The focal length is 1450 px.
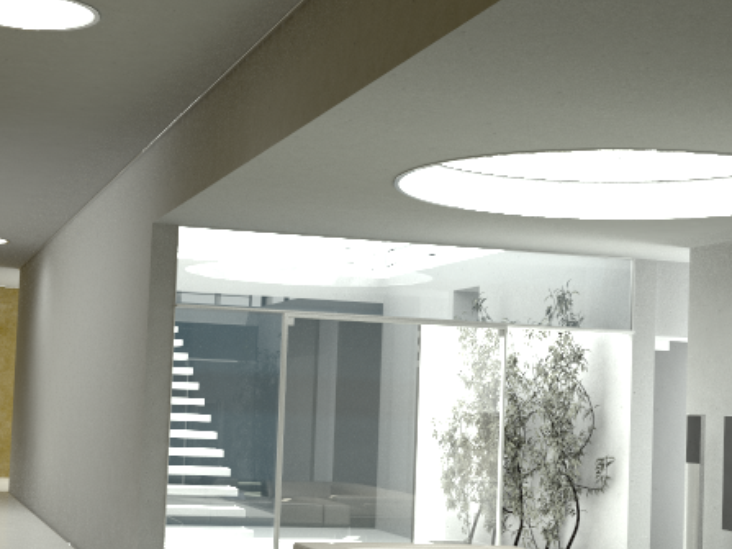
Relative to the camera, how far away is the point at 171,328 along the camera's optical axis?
10.5 metres

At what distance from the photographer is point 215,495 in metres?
10.5

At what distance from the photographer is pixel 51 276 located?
17.0 m

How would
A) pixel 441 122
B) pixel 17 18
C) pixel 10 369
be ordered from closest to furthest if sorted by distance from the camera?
pixel 441 122 < pixel 17 18 < pixel 10 369

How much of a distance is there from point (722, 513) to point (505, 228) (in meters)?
2.42

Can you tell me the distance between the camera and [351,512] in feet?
35.5

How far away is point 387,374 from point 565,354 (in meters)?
1.85

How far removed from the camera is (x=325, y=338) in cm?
1084

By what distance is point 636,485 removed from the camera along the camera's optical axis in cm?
1161

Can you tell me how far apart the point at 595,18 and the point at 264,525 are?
6568 millimetres

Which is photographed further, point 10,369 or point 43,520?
point 10,369

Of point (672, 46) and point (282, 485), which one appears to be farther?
point (282, 485)

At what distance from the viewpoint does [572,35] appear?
5028 millimetres

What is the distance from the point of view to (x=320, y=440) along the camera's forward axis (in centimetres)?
1078

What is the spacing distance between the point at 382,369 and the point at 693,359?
228 cm

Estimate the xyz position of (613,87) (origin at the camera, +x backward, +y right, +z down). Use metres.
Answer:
(-5.80, 0.97, -0.73)

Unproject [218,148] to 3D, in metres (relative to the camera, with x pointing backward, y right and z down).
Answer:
(-8.51, -0.87, -0.74)

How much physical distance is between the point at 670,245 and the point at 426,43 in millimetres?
5947

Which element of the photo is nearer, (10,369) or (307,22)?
(307,22)

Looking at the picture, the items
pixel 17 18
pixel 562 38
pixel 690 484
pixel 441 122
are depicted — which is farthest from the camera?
pixel 690 484

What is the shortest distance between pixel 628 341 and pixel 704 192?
8.92ft

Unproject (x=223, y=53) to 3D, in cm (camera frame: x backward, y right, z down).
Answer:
(-789, -78, -120)

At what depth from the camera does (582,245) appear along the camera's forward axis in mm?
10998
